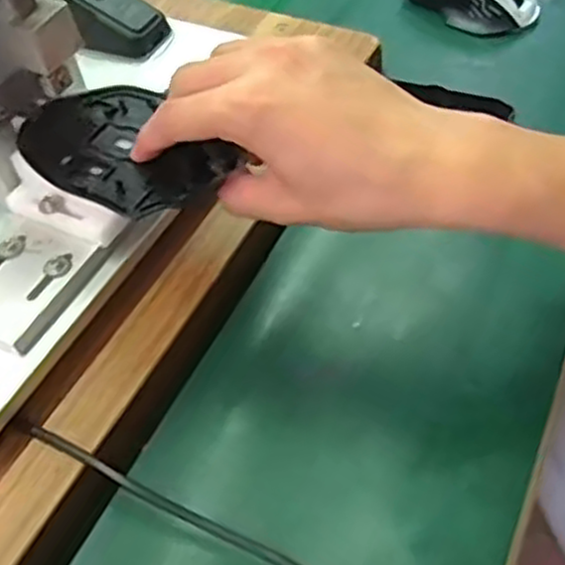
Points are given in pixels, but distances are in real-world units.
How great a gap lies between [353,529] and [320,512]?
17mm

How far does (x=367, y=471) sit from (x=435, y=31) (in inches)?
13.96

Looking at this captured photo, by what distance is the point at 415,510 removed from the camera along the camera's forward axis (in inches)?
14.49

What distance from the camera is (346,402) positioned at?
1.331ft

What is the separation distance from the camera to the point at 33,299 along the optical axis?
38.4 centimetres

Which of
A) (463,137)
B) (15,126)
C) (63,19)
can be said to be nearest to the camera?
(463,137)

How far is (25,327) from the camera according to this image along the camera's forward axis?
1.244 feet

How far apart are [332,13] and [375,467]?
392 mm

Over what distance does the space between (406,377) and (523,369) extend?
0.198 feet

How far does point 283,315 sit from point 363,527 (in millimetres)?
123

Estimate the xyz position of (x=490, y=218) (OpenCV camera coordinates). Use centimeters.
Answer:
(8.8, -2.7, 31.4)

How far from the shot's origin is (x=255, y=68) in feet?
1.031

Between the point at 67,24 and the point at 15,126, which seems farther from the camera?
the point at 15,126

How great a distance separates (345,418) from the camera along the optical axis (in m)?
0.398

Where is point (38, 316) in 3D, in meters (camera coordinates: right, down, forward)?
(-0.112, 0.012, 0.383)

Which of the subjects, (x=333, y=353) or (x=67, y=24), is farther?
(x=333, y=353)

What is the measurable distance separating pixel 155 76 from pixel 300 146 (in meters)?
0.230

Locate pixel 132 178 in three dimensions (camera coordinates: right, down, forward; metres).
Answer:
(-0.071, -0.052, 0.375)

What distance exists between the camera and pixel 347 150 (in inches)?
12.13

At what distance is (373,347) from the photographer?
1.368 ft

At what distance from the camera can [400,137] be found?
1.025 ft

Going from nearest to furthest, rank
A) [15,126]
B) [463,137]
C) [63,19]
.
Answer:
[463,137], [63,19], [15,126]

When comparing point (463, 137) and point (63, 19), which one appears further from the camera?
point (63, 19)
